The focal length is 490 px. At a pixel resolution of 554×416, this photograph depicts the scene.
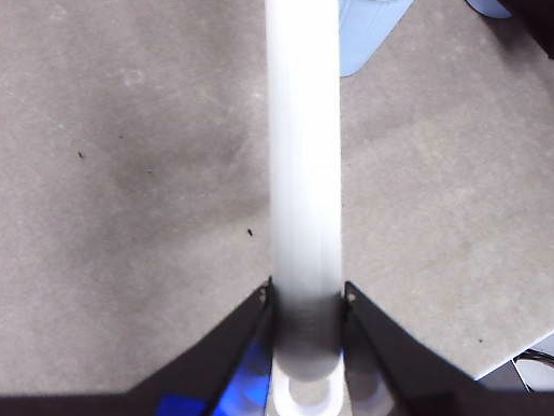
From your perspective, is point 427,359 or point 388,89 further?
point 388,89

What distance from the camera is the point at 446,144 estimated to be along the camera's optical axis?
0.364 meters

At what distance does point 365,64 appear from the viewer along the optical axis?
37.6 cm

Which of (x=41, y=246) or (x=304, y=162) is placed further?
(x=41, y=246)

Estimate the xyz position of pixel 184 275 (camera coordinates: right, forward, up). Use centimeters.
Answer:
(-5.9, 32.0, -4.3)

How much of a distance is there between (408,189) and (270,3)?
0.256m

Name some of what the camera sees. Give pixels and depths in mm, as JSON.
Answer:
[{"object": "cup brush", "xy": [302, 135], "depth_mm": 116}]

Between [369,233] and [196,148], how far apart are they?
135mm

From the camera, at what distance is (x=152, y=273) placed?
0.319 metres

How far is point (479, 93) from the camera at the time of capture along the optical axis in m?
0.379

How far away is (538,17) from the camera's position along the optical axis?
1.130 feet

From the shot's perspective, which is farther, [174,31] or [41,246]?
[174,31]

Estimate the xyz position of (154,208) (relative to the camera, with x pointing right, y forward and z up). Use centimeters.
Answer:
(-8.1, 33.0, 0.0)

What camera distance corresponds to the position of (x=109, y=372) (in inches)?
11.90

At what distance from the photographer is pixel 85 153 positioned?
33.6cm

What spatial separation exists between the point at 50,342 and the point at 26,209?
0.279 feet

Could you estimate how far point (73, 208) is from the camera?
0.326 meters

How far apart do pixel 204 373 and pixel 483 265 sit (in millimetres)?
302
